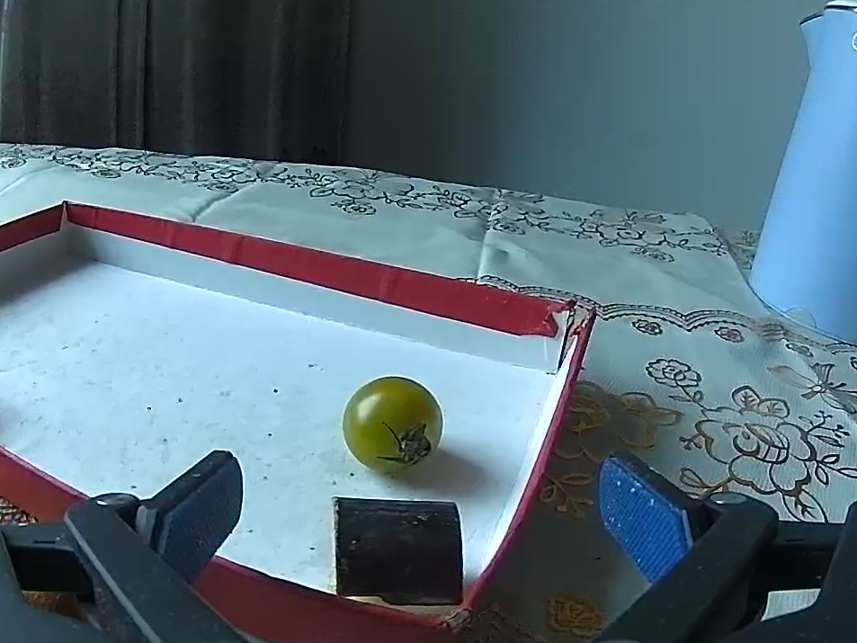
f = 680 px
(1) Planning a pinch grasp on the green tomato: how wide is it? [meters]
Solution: 0.035 m
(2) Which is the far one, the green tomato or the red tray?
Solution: The red tray
